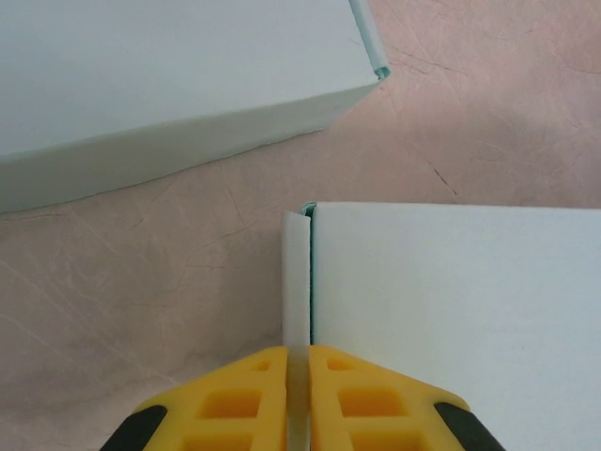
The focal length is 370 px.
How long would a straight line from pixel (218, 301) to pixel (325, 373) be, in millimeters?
Just about 59 mm.
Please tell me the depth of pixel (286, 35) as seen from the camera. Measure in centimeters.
Pixel (286, 35) sits about 9.9 cm away.
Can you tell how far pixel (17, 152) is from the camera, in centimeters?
Looks like 7.1 cm.
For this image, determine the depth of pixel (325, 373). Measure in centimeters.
Estimated at 7.4 cm.
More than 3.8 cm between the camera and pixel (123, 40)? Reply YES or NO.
YES.
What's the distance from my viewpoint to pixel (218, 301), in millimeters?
Roughly 124 mm from the viewpoint.
